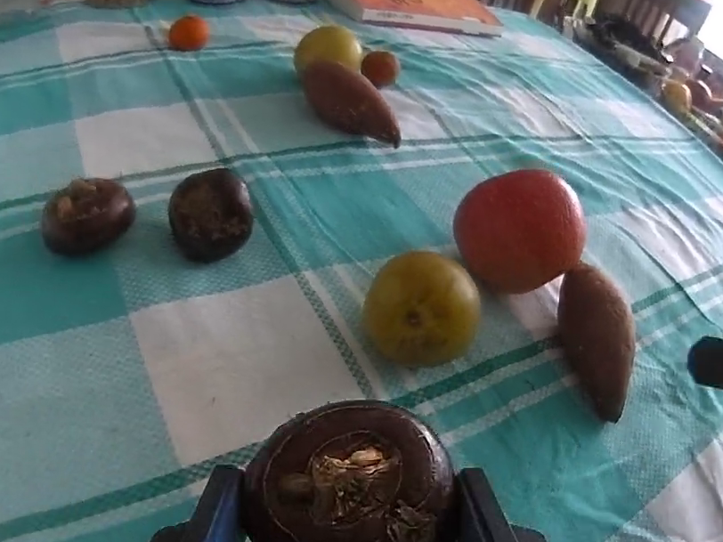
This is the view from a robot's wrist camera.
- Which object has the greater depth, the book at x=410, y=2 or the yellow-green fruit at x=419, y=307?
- The book is farther.
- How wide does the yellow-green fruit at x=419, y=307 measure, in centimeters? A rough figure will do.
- 5 cm wide.
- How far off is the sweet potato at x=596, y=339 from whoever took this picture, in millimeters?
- It's roughly 244 mm from the lens.
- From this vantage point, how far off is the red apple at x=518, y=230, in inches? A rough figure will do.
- Roughly 10 in from the viewpoint.
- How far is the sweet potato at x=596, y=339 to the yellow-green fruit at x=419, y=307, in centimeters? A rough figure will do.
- That's roughly 10 cm.
